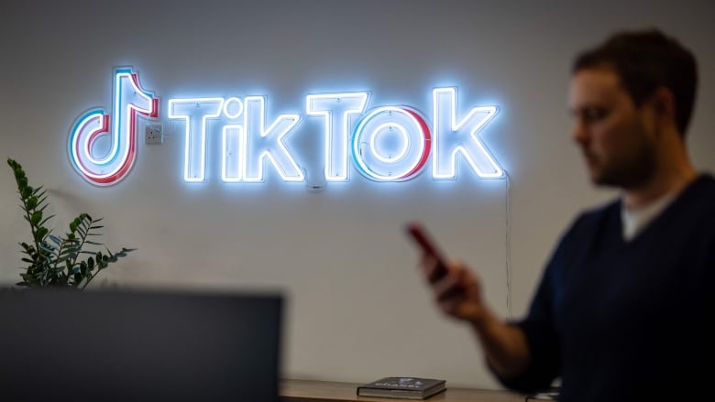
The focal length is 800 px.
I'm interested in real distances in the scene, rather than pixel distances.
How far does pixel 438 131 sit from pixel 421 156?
0.52 ft

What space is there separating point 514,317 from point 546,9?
1.57m

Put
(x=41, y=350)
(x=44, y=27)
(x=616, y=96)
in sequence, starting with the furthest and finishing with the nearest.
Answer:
(x=44, y=27)
(x=616, y=96)
(x=41, y=350)

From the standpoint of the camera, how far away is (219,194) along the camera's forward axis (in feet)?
14.6

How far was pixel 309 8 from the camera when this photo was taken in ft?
14.6

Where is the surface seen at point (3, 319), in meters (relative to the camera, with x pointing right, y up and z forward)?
(-0.50, -0.17, 1.12)

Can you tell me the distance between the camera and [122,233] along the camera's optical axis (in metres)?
4.58

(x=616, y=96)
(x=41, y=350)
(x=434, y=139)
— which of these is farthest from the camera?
(x=434, y=139)

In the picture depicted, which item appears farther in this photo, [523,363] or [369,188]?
[369,188]

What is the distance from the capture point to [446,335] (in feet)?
13.3

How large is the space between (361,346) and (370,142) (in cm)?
107

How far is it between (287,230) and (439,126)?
100cm

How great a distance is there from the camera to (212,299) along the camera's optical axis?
40.5 inches

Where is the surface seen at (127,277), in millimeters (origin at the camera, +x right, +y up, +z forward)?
(-1317, -436, 4566)

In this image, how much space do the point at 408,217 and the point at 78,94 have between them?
7.07 ft

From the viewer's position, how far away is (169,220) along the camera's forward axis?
14.8 feet

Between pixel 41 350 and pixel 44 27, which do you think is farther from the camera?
pixel 44 27

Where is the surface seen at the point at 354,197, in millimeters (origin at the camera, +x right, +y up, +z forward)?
(-17, 19, 4230)

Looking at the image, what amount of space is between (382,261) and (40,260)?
6.20 ft

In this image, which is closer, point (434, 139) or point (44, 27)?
point (434, 139)

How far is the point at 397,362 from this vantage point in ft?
13.5

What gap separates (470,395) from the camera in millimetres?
3816

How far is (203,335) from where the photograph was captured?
1.03m
